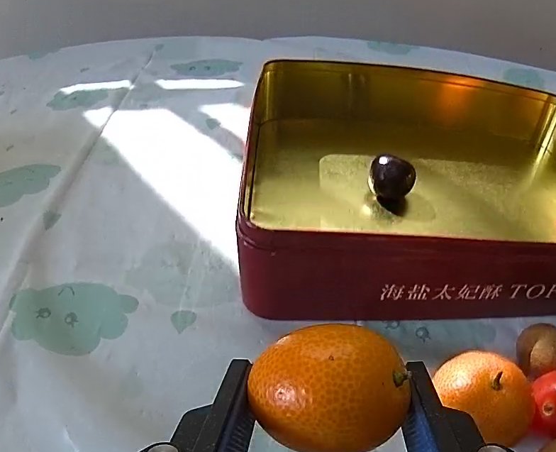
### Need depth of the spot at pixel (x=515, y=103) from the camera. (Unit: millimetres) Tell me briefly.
I'd say 293 mm.

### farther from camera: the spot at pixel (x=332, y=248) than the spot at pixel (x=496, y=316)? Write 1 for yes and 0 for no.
0

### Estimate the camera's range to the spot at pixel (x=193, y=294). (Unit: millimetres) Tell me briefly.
It's roughly 200 mm from the lens.

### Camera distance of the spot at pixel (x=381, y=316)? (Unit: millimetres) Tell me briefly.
The spot at pixel (x=381, y=316) sits about 185 mm away.

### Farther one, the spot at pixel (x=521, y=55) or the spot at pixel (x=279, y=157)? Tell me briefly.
The spot at pixel (x=521, y=55) is deeper.

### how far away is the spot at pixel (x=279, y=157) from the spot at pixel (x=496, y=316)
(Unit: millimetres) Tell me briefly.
~164 mm

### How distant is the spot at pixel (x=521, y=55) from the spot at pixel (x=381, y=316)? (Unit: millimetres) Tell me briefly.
I get 588 mm.

